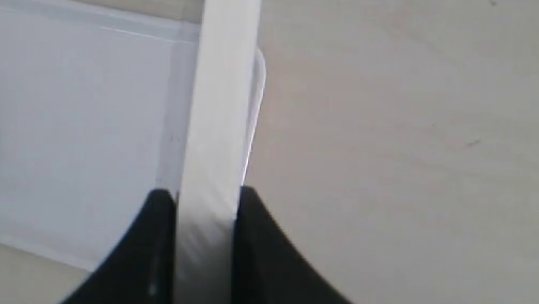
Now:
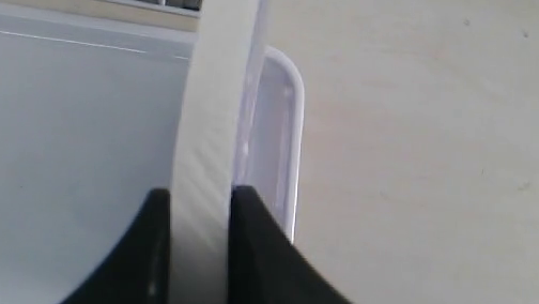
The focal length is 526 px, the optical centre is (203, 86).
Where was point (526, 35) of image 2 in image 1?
[494, 4]
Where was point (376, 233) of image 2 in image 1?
[324, 174]
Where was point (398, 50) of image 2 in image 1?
[361, 20]
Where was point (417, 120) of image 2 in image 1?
[372, 81]
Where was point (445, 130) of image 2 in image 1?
[398, 90]
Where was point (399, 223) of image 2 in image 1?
[345, 167]
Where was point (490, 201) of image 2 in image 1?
[435, 155]
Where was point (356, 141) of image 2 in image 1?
[314, 97]
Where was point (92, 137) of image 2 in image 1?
[107, 86]
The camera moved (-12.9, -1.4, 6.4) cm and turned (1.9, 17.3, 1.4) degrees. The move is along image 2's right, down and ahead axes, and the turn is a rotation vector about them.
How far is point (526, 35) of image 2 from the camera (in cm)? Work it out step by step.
In image 1: (494, 4)
Lens distortion: small
With the camera's turn undone = (494, 4) rotated by (-1.9, -17.3, -1.4) degrees = (309, 25)
Shift in x = 309 - 526 = -217 px
Pixels from centre = 309 - 203 = 106 px
Depth = (focal length * move right - pixels from centre * move ahead) / shift = (526 * (-12.9) - 106 * 6.4) / (-217) = (-6785.4 - 678.4) / (-217) = -7463.8 / (-217) = 34.4 cm
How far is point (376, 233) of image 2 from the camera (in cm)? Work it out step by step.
In image 1: (324, 174)
Lens distortion: small
With the camera's turn undone = (324, 174) rotated by (-1.9, -17.3, -1.4) degrees = (166, 189)
Shift in x = 166 - 376 = -210 px
Pixels from centre = 166 - 203 = -37 px
Depth = (focal length * move right - pixels from centre * move ahead) / shift = (526 * (-12.9) - (-37) * 6.4) / (-210) = (-6785.4 - (-236.8)) / (-210) = -6548.6 / (-210) = 31.2 cm
